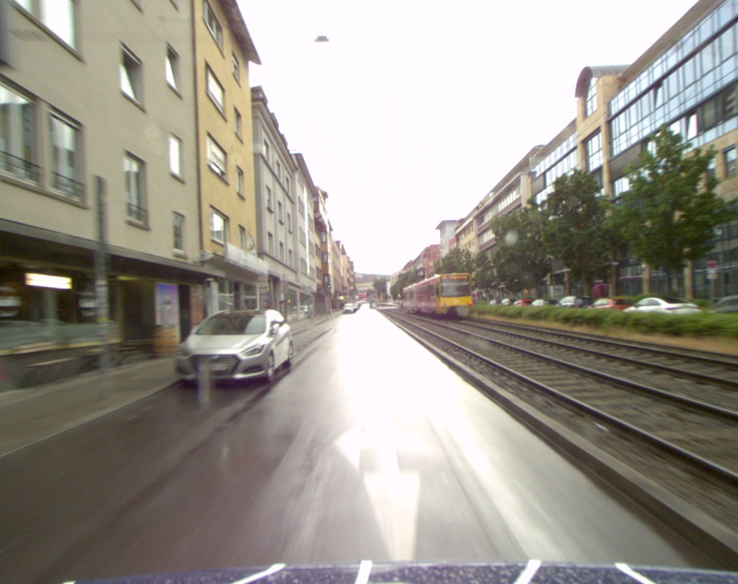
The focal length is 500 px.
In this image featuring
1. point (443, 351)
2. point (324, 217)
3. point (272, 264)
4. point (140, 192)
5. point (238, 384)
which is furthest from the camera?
point (324, 217)

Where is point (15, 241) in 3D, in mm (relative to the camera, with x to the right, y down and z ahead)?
(-5879, -812, 8262)

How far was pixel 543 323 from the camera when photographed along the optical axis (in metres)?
25.0

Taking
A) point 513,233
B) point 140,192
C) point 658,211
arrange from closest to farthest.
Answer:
point 140,192 → point 658,211 → point 513,233

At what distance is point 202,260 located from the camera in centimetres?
1767

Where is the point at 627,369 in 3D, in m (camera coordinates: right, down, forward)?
(6.02, 1.83, 11.56)

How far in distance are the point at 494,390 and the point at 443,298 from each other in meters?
28.1

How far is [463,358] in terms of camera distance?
15.2 meters

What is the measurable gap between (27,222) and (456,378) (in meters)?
9.25

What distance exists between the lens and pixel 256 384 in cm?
937

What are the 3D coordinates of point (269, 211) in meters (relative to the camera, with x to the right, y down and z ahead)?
(-6.45, -5.10, 32.14)

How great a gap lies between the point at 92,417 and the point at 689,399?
9.66m

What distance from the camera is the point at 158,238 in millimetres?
15107

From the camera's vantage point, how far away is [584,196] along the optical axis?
37488 millimetres

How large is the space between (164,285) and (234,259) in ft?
17.5

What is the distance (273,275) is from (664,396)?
2582 cm

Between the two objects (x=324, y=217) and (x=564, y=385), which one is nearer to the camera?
(x=564, y=385)

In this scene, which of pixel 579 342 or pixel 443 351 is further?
pixel 579 342

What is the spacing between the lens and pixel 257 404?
913 cm

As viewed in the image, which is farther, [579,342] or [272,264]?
[272,264]

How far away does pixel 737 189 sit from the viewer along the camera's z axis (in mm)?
27547

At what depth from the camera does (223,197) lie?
21769 mm

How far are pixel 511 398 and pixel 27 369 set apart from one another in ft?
29.6
